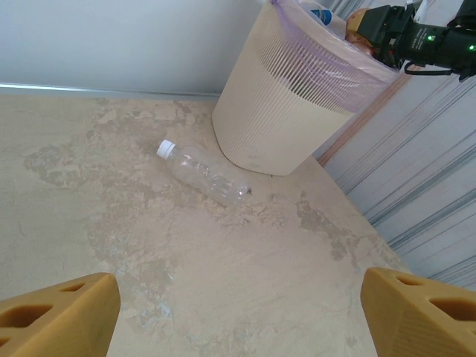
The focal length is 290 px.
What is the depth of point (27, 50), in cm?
50.9
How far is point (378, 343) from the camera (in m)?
0.084
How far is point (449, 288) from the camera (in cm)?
7.4
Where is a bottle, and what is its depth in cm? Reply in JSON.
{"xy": [217, 178], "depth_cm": 53.3}
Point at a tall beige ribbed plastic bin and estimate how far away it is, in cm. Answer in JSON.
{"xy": [298, 82], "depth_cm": 46.8}
